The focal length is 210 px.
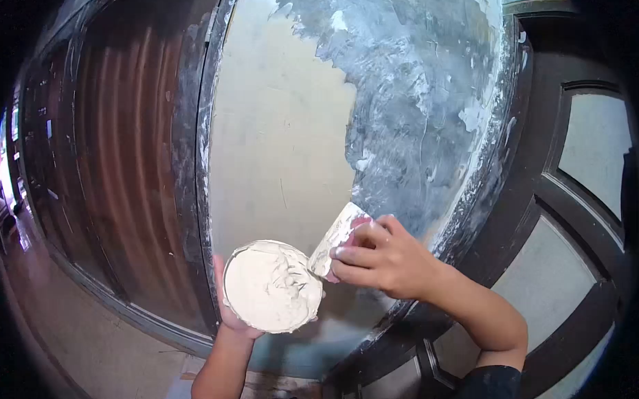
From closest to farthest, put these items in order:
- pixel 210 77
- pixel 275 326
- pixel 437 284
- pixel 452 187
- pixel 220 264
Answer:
pixel 437 284
pixel 275 326
pixel 220 264
pixel 210 77
pixel 452 187

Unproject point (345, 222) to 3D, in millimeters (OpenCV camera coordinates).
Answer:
(40, 35, 324)

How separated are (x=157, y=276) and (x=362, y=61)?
4.336ft

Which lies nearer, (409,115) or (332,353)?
(409,115)

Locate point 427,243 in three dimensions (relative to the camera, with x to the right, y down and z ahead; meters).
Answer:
(0.290, 0.116, 0.504)

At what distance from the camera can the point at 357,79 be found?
32.9 cm

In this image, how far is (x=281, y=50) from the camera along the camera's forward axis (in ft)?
0.99

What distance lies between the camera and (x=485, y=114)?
340mm

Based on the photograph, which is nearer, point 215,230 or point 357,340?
point 215,230

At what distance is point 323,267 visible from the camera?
0.30 m

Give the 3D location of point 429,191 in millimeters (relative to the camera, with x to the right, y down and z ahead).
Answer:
(250, -18, 433)

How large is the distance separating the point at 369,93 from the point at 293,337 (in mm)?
838

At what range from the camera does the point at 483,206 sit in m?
0.39

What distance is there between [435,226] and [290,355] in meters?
0.81

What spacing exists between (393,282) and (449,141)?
1.095 feet

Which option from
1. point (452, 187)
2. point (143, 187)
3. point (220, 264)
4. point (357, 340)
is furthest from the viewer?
point (357, 340)

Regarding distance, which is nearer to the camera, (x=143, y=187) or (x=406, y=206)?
(x=406, y=206)

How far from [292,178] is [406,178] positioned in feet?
0.78

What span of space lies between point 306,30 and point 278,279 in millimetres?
422

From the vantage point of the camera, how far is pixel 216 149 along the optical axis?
38.7 centimetres

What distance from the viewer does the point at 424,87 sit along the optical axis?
0.33 metres

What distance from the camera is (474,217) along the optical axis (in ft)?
1.34

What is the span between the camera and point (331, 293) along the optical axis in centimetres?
61.4
